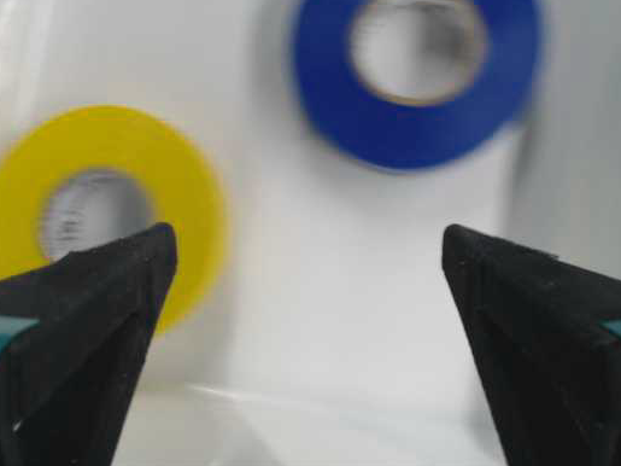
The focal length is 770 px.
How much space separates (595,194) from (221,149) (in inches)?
4.44

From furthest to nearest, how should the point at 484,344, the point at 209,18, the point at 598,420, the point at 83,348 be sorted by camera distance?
the point at 209,18, the point at 484,344, the point at 83,348, the point at 598,420

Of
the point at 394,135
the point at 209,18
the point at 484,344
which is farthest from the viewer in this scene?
the point at 209,18

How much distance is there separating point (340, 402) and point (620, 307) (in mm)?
142

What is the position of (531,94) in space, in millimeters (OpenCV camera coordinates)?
(63, -39, 219)

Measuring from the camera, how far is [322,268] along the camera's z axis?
24.0cm

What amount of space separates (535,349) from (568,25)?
15.3 cm

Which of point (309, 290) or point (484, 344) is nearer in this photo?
point (484, 344)

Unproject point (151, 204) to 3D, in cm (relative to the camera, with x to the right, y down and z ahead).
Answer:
(-4.7, -0.8, 22.6)

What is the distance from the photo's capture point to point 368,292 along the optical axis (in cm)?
24.0

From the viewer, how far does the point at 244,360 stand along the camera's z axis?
241 millimetres

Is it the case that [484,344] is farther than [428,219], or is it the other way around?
[428,219]

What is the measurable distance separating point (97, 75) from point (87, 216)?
4.6 centimetres

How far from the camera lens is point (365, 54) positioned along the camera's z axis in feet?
0.78

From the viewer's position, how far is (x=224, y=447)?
23.9 cm

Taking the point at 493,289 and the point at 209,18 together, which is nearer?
the point at 493,289

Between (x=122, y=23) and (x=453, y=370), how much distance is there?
0.15 m

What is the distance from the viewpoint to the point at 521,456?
0.13m

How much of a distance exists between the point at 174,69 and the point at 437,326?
116 millimetres

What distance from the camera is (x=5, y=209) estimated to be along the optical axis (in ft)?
0.75

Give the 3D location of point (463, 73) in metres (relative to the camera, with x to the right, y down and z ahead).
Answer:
(0.044, -0.046, 0.220)

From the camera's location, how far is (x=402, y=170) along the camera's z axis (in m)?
0.22

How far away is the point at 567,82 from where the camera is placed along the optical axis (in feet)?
0.78
